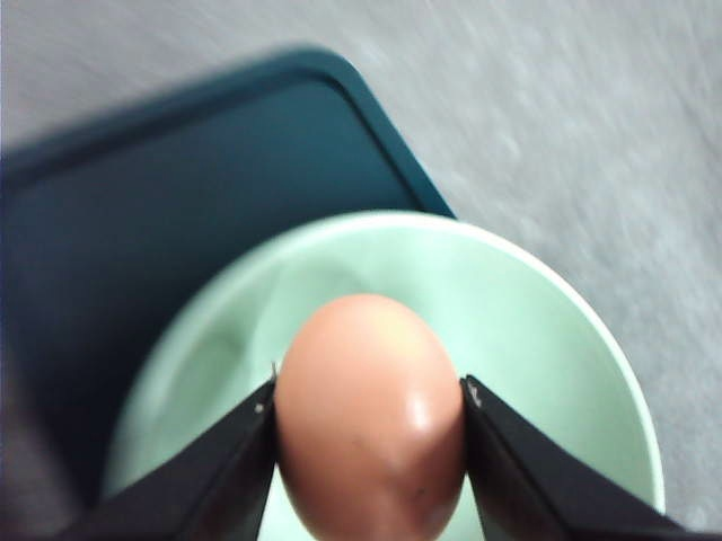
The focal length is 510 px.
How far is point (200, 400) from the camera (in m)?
0.134
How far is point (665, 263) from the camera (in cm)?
24.6
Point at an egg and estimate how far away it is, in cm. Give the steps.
Position in the image: (369, 411)
Endpoints: (276, 421), (461, 414)
Span in pixels = √((461 − 276)² + (421 − 414)²) = 185 px
Real span ≈ 3.9 cm
Distance = focal length × real span / span in pixels = 510 × 3.9 / 185 = 10.8 cm
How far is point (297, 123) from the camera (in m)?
0.220
